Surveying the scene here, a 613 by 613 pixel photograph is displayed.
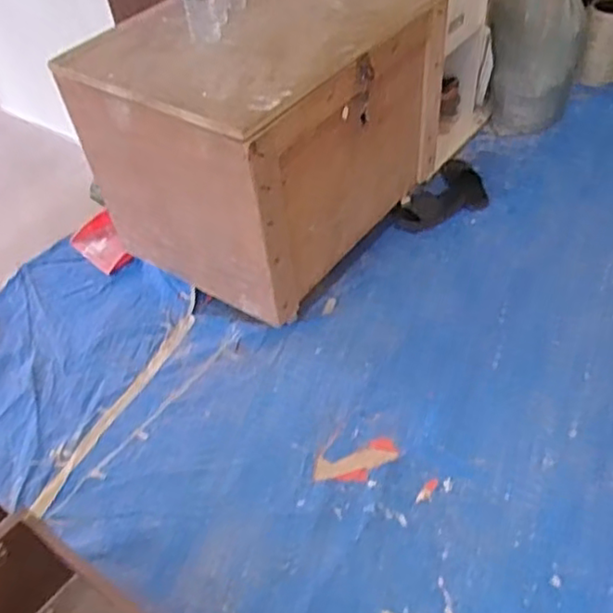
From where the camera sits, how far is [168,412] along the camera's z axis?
1.780m

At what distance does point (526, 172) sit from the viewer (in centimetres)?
231.7

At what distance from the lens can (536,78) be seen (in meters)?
2.286

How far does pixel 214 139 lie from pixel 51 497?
0.983 m

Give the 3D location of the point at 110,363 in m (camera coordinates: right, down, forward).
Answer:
(-0.571, 0.171, 1.873)

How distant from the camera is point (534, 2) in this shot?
6.973 ft

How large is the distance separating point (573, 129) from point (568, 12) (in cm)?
47.6

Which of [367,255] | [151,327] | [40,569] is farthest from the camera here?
[367,255]

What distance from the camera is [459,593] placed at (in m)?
1.387

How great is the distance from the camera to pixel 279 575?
146.1 centimetres

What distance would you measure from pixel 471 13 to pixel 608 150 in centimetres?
71.6

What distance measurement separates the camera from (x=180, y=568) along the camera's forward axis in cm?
147.1

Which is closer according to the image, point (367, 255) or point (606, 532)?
point (606, 532)

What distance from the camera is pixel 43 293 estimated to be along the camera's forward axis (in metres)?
2.073

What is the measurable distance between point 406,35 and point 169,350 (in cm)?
108.9

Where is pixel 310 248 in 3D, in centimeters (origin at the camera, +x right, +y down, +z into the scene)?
(1.2, -15.8, 176.6)

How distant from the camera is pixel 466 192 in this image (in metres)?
2.260

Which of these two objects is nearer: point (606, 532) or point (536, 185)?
point (606, 532)

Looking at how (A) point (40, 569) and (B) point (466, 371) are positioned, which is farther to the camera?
(B) point (466, 371)

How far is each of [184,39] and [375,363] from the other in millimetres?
986

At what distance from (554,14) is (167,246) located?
1.474 meters

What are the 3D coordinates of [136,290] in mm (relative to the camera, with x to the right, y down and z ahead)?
(-538, -46, 2054)

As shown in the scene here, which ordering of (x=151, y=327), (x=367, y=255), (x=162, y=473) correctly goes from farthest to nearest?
(x=367, y=255)
(x=151, y=327)
(x=162, y=473)
